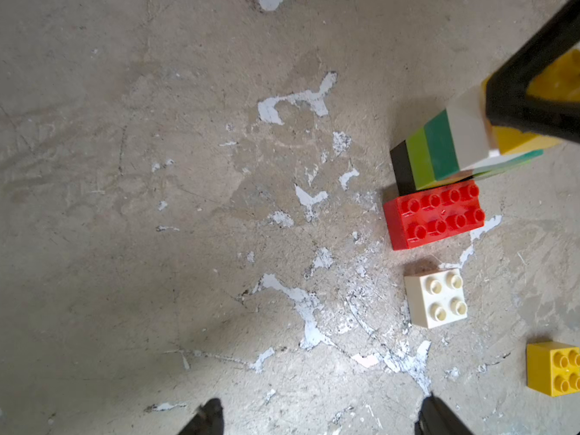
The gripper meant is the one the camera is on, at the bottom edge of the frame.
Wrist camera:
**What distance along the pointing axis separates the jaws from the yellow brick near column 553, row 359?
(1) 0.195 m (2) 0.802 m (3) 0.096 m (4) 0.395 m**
(3)

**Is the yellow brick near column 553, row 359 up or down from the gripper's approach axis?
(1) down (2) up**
(1)

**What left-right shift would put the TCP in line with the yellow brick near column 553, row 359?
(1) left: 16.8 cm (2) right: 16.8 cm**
(2)

